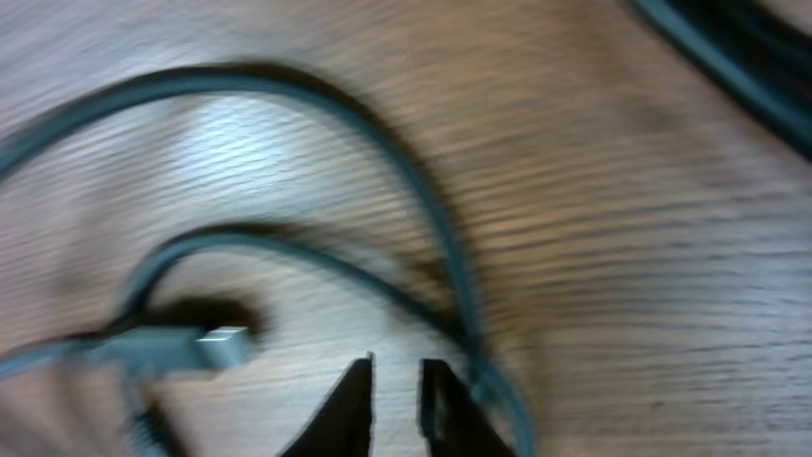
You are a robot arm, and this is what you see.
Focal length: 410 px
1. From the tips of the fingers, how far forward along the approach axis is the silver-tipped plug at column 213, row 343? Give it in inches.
0.5 in
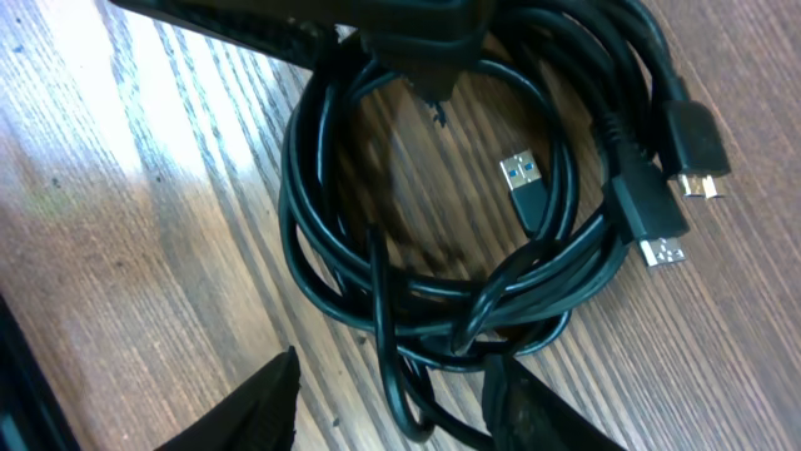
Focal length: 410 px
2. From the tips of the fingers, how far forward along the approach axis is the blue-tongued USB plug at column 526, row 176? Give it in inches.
3.1 in
